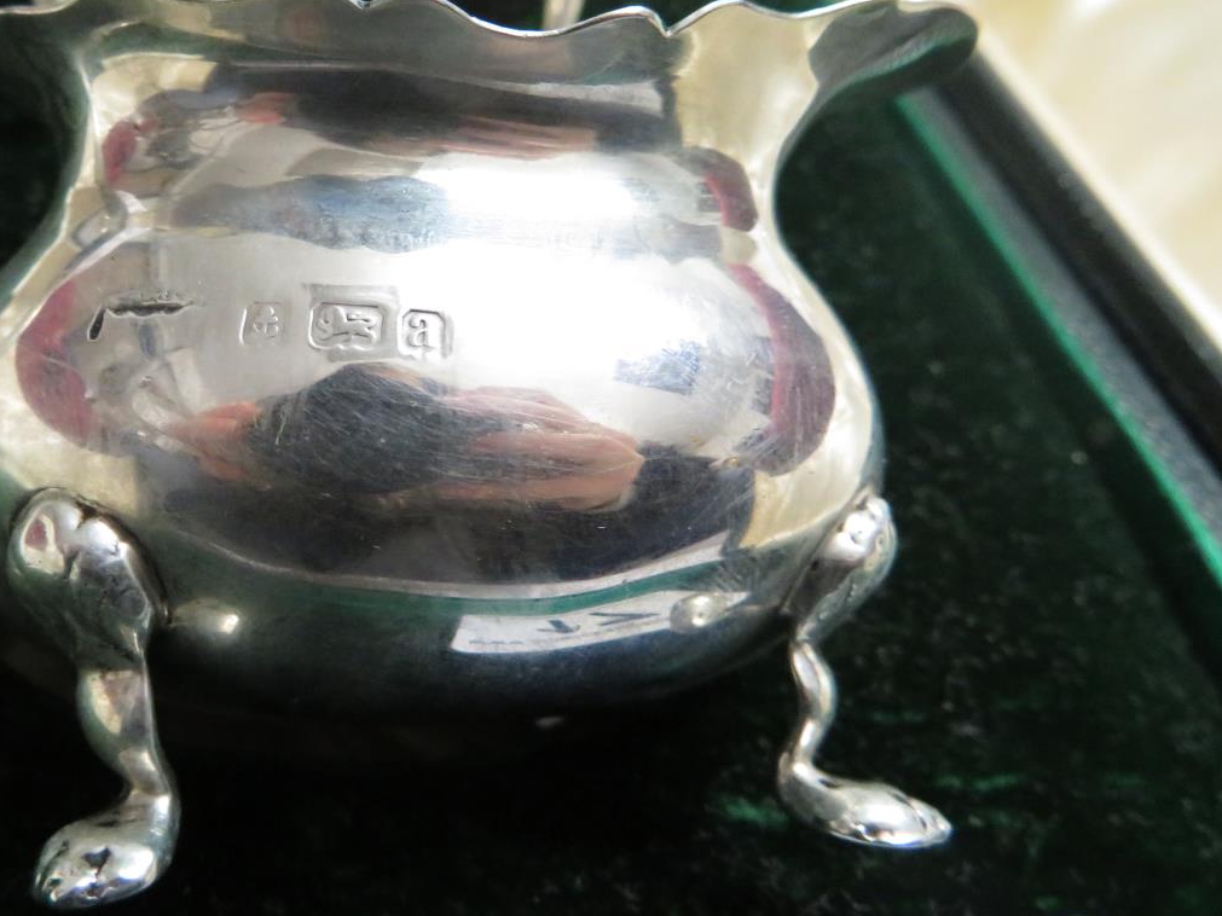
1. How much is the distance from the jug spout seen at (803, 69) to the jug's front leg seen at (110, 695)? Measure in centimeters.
Around 6.3cm, point to point.
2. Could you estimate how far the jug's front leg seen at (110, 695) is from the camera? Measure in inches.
That's 4.8in.
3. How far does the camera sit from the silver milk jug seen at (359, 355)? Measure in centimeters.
About 11.7cm.
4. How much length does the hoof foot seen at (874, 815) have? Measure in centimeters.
Looks like 1.1cm.
